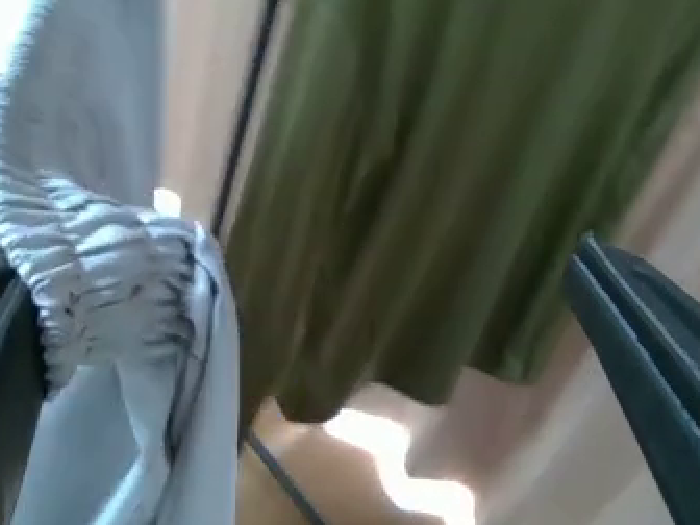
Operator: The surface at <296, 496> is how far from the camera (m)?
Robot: 1.044 meters
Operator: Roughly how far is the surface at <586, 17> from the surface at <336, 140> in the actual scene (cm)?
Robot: 28.3 centimeters
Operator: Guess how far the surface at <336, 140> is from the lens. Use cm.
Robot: 65.3 centimeters
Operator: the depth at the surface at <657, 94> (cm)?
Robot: 77.8 centimeters
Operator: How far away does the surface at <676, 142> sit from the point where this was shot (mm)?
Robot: 783 millimeters
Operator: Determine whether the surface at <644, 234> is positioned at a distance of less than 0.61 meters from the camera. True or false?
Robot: False
